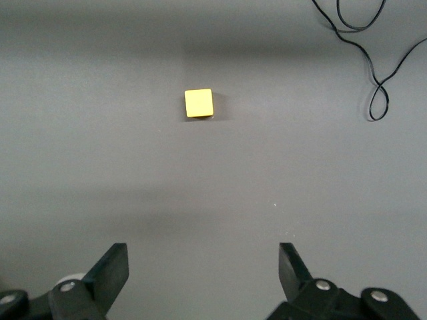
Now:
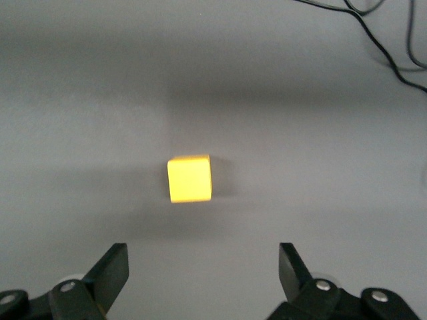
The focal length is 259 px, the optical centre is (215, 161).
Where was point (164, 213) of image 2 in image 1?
[182, 132]
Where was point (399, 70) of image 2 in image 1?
[338, 31]
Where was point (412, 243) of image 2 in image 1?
[352, 152]
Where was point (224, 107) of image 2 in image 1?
[221, 59]
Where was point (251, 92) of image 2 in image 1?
[238, 48]
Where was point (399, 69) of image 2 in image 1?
[339, 31]
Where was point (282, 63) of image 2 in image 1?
[259, 28]
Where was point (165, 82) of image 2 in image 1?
[181, 42]
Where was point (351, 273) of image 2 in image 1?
[310, 174]
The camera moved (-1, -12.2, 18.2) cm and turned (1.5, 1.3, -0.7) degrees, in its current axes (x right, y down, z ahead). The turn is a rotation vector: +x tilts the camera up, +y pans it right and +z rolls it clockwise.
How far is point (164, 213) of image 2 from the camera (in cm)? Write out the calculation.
In image 1: (182, 132)
Lens distortion: small
With the camera's turn undone = (182, 132) rotated by (-1.5, -1.3, 0.7) degrees = (176, 138)
Disparity in y = 138 - 213 = -75 px
Pixels from centre = 138 - 161 = -23 px
Depth = (focal length * move down - pixels from centre * move ahead) / disparity = (259 * (-12.2) - (-23) * 18.2) / (-75) = (-3159.8 - (-418.6)) / (-75) = -2741.2 / (-75) = 36.5 cm
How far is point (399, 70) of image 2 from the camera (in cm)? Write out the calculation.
In image 1: (338, 31)
Lens distortion: small
With the camera's turn undone = (338, 31) rotated by (-1.5, -1.3, 0.7) degrees = (331, 42)
Disparity in x = 331 - 399 = -68 px
Pixels from centre = 331 - 215 = 116 px
Depth = (focal length * move right - pixels from centre * move ahead) / disparity = (259 * (-1) - 116 * 18.2) / (-68) = (-259 - 2111.2) / (-68) = -2370.2 / (-68) = 34.9 cm
